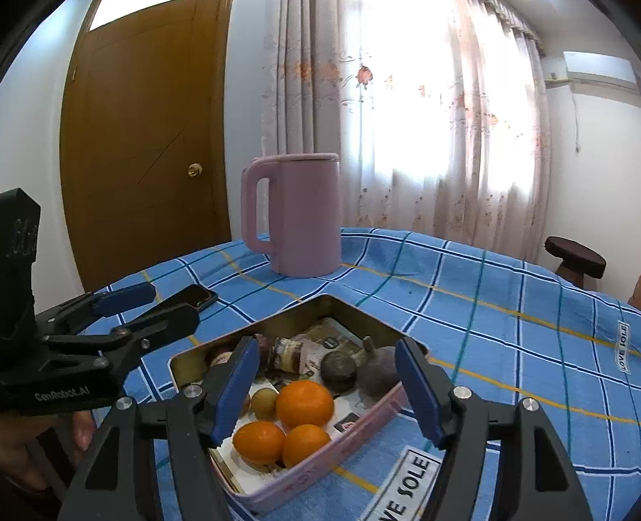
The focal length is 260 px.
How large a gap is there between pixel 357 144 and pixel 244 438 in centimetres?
112.0

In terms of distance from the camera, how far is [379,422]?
165 millimetres

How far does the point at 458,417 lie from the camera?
59 mm

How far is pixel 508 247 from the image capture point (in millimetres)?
1609

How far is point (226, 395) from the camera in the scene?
0.071 m

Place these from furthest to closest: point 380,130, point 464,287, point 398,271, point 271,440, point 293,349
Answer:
point 380,130 > point 398,271 > point 464,287 > point 293,349 > point 271,440

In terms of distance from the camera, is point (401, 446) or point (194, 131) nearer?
point (401, 446)

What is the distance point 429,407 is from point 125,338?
5.13 inches

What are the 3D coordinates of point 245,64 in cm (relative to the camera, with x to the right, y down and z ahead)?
(-31.2, -82.0, 78.7)

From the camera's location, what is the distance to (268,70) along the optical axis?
2.524ft

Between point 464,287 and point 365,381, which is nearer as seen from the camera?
point 365,381

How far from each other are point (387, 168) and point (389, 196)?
0.139 m

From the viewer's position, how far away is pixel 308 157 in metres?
0.381

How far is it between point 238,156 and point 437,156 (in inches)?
39.64

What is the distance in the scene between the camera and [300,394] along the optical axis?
0.175 metres

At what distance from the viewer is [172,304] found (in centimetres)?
34.9

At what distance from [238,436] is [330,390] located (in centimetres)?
9.9

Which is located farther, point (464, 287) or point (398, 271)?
point (398, 271)

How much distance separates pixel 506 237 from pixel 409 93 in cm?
134.0

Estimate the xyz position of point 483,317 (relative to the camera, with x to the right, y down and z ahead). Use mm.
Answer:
(237, 80, 308)

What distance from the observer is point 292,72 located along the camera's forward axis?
0.805 metres

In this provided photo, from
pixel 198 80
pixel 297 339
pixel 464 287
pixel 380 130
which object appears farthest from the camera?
pixel 380 130

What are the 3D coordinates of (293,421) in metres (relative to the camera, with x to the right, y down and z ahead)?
(-0.021, 0.119, 0.161)
